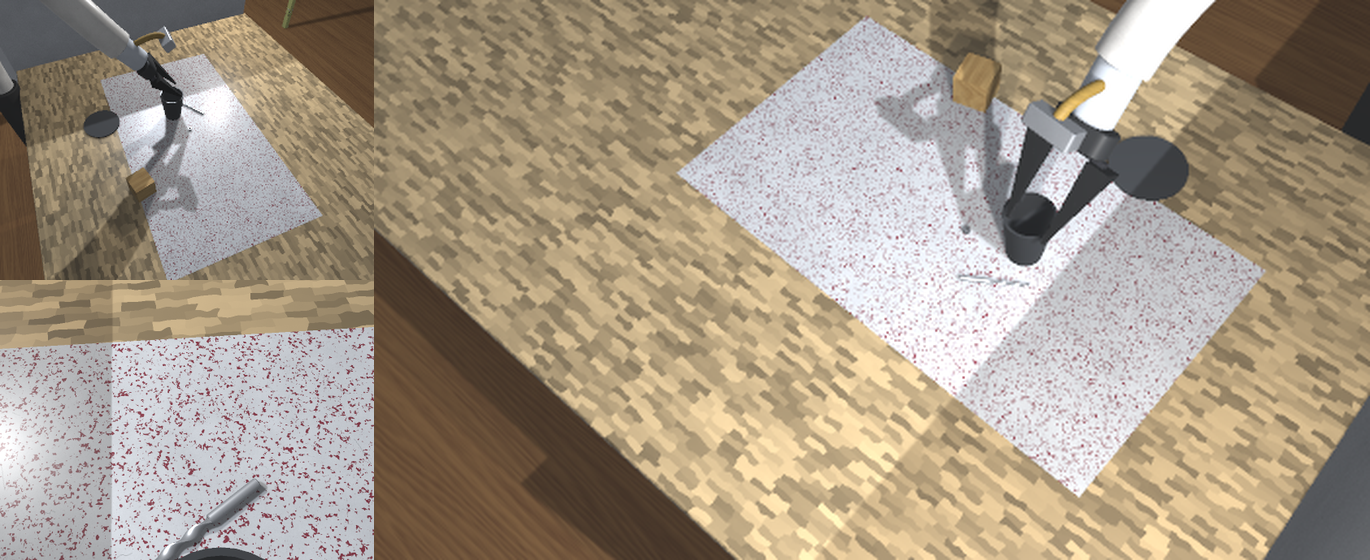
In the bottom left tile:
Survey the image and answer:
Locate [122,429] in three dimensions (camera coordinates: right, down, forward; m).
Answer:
(-0.044, 0.006, 0.263)

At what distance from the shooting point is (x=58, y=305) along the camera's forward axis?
322 millimetres

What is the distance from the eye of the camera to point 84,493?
0.793ft

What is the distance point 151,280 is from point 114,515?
0.20 metres

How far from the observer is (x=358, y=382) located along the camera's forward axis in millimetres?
276

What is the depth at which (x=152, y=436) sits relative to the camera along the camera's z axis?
260mm

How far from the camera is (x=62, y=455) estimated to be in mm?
255

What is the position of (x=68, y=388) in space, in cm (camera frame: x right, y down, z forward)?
(-8.5, -2.2, 28.0)

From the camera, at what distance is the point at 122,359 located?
0.29 metres

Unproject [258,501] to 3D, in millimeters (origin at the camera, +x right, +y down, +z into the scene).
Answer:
(44, 50, 236)

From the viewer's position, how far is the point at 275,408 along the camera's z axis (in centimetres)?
26.7

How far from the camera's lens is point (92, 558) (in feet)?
0.73

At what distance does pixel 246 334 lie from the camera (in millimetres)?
300
